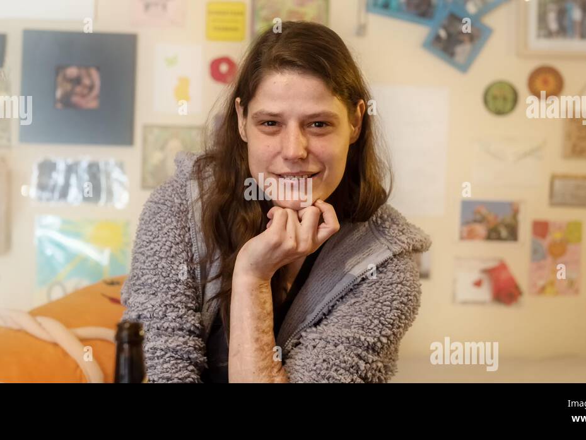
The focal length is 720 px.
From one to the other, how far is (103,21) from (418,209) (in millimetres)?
958

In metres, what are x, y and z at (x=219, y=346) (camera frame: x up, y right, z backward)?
(-0.21, -0.12, -1.18)

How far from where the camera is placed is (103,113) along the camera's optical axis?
6.00 ft

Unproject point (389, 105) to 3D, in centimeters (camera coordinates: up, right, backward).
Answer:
(30, 25, -190)

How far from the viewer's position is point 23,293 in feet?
6.12

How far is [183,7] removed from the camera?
184cm

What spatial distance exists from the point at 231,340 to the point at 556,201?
126cm

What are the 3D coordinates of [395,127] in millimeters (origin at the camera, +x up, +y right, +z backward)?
(246, 272, -1908)

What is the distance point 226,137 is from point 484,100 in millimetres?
967

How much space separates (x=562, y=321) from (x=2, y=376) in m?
1.48

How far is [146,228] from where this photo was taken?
1116 mm

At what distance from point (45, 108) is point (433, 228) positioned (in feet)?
3.49

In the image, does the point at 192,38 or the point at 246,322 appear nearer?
the point at 246,322

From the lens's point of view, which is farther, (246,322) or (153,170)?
(153,170)

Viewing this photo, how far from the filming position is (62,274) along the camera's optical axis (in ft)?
6.14

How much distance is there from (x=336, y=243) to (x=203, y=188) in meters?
0.23

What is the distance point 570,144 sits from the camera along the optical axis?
1.98 m

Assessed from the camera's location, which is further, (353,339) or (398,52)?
(398,52)

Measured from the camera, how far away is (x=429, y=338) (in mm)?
1953

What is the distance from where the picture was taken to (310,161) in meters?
1.08

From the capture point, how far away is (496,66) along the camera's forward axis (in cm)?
192
